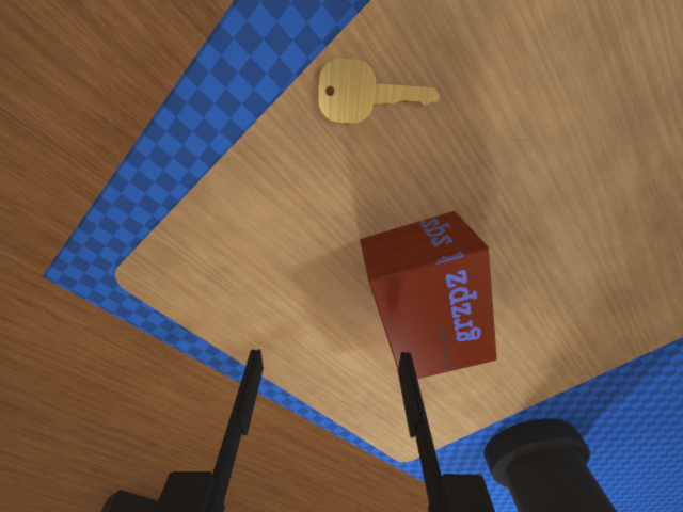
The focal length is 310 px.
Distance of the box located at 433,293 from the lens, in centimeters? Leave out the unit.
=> 14.7
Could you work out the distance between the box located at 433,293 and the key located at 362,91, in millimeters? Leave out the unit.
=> 98
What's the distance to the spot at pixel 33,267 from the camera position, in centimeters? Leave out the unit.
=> 105.3
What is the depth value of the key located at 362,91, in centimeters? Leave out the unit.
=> 13.7
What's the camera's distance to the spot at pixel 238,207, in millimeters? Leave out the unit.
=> 165
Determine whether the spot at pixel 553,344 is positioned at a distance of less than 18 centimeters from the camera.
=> no
